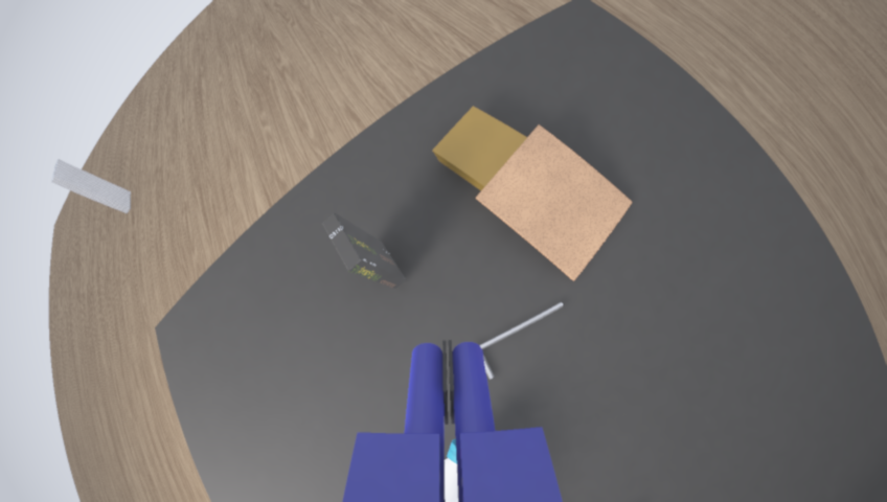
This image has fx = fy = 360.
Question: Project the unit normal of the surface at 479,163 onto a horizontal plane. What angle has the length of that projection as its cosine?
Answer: 90 deg.

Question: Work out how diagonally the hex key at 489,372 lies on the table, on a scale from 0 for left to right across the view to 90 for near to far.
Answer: 26 deg.

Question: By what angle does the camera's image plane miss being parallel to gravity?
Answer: 68 deg.

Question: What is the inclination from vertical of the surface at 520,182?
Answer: 76 deg.

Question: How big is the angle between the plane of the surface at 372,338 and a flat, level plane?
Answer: 0 deg.

